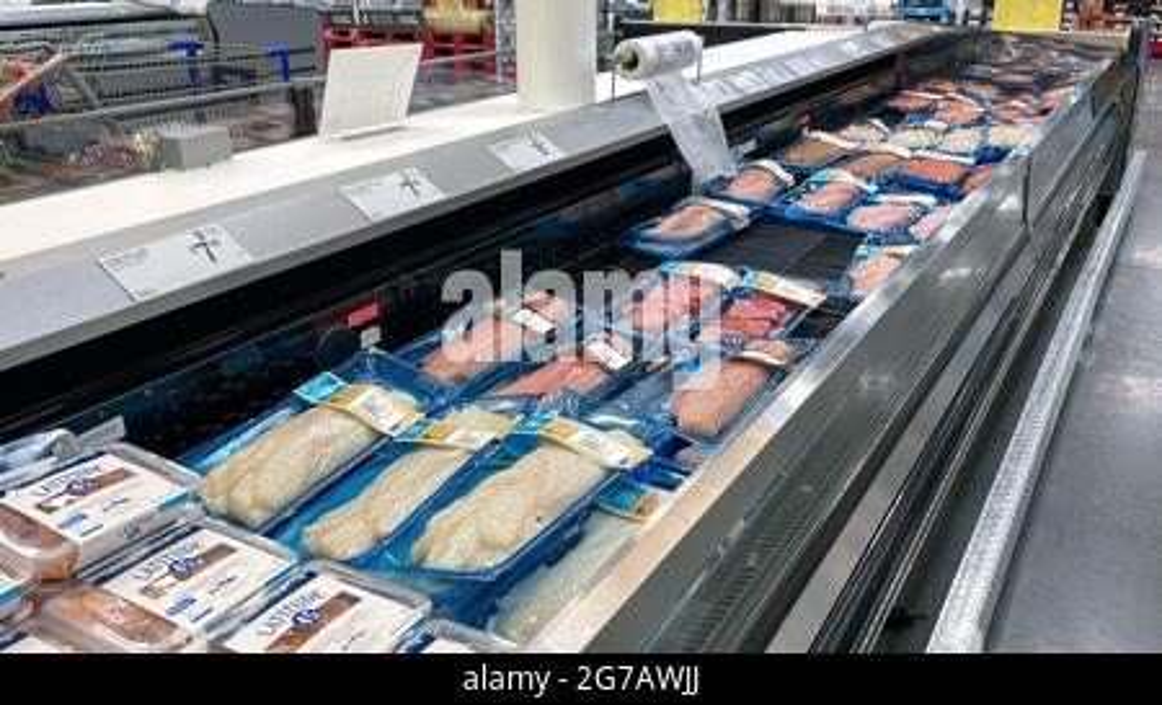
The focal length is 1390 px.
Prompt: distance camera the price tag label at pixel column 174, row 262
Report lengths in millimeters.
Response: It's roughly 1606 mm from the lens.

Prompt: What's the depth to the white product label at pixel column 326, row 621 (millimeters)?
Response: The white product label at pixel column 326, row 621 sits about 1353 mm away.

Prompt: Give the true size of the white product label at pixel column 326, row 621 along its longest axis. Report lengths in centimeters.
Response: 19.1 cm.

